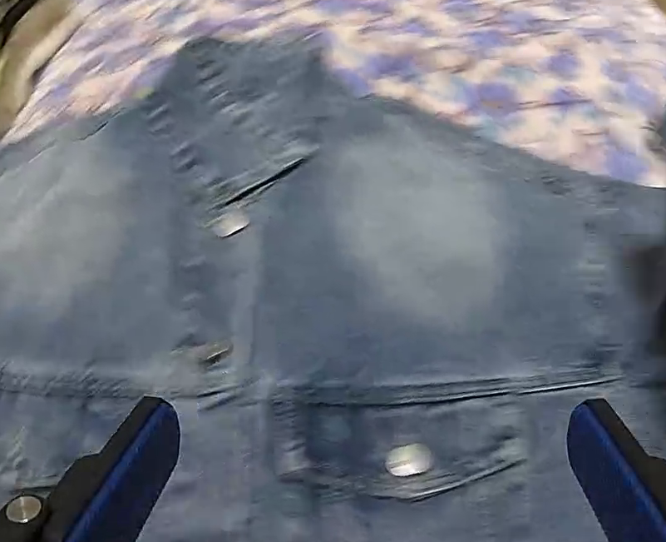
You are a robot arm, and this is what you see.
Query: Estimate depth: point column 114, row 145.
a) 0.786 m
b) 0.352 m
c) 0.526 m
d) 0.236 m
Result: b)
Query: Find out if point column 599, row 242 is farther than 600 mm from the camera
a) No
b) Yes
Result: a)
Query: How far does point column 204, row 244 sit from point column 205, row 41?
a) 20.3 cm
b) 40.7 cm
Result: a)
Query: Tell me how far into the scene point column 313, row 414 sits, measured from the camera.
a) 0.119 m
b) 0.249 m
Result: b)
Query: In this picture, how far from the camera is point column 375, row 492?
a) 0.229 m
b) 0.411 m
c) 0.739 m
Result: a)
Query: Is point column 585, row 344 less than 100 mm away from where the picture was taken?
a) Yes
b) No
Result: b)
